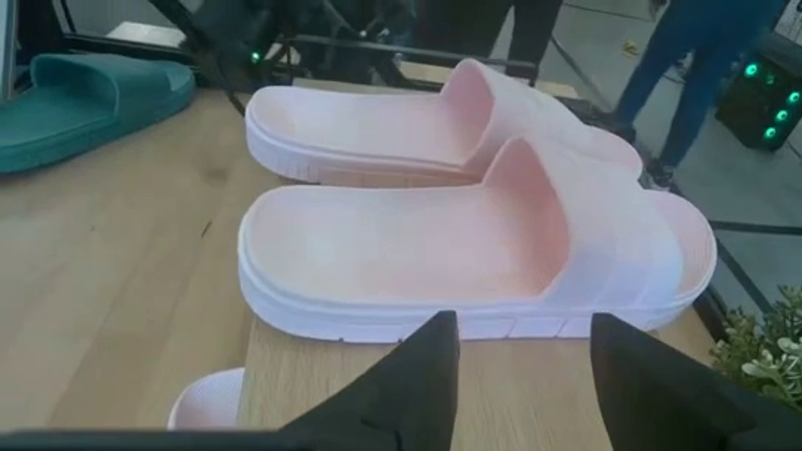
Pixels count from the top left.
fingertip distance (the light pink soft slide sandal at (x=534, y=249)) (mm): 119
